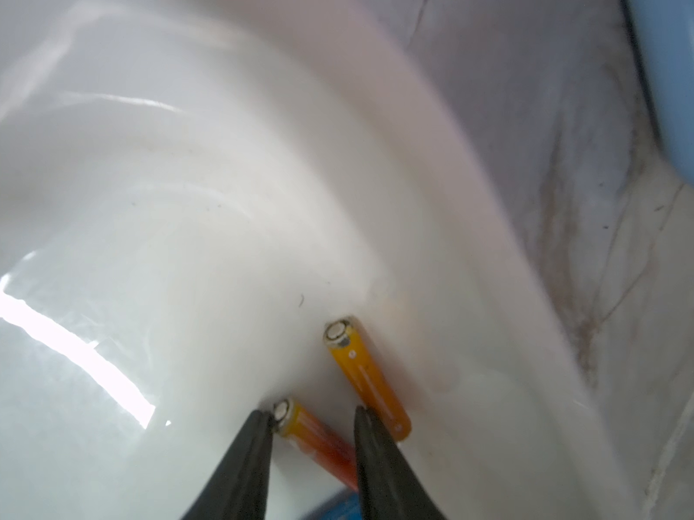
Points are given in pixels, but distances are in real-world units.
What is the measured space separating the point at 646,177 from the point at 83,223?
0.636 ft

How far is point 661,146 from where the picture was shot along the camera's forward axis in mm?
127

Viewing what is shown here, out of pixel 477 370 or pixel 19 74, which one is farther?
pixel 477 370

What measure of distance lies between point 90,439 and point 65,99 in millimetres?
84

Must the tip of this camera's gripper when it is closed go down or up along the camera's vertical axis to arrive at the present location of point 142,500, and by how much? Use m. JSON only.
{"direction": "down", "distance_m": 0.019}

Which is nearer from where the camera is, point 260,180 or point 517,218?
point 260,180

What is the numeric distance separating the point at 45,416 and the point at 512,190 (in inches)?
6.15

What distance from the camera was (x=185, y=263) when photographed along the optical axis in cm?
7.5

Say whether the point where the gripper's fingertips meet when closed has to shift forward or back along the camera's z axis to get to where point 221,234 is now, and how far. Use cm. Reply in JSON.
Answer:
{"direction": "back", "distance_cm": 1.9}

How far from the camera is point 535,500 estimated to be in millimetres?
150

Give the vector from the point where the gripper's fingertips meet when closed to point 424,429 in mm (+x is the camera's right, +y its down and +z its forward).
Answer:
(39, 10, 21)

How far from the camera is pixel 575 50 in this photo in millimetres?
106

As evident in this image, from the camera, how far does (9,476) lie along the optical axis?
7.0cm

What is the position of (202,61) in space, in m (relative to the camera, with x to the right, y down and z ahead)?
(-0.036, -0.046, 0.068)

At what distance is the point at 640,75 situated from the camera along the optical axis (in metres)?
0.12

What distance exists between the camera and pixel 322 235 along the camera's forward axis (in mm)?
87

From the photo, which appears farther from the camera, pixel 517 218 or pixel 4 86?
pixel 517 218

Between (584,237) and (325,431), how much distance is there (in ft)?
0.39

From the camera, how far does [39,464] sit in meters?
0.07

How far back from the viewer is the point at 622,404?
155 mm

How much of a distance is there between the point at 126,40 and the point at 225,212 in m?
0.04

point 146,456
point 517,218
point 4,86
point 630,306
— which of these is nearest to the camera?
point 4,86

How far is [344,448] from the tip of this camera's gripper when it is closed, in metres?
0.01

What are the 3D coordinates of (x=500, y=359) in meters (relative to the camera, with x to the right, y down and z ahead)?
(0.060, 0.037, 0.124)

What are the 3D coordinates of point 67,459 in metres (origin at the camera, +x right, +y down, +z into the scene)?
(-0.079, 0.053, 0.074)

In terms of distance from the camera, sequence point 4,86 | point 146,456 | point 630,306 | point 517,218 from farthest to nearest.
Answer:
1. point 630,306
2. point 517,218
3. point 146,456
4. point 4,86

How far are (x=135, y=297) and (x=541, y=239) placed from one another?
137mm
